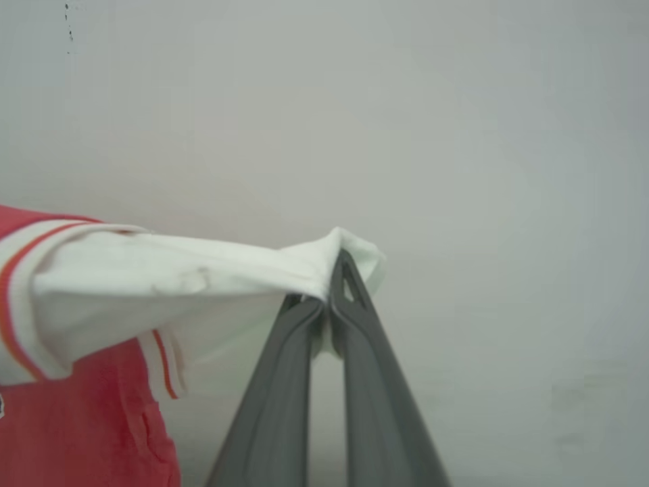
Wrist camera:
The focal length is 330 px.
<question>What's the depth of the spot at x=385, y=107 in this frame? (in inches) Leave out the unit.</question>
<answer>13.5</answer>
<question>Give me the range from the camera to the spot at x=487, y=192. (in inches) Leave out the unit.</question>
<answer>14.4</answer>
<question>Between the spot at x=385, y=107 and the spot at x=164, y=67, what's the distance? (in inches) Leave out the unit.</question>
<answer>9.3</answer>
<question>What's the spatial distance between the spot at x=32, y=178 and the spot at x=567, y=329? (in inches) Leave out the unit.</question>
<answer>27.6</answer>
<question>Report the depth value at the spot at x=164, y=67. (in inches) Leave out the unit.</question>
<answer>13.3</answer>
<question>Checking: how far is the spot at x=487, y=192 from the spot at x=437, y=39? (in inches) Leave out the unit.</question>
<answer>6.6</answer>
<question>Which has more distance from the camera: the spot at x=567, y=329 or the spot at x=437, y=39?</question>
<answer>spot at x=567, y=329</answer>
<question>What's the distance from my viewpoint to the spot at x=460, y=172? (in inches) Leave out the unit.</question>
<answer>14.2</answer>
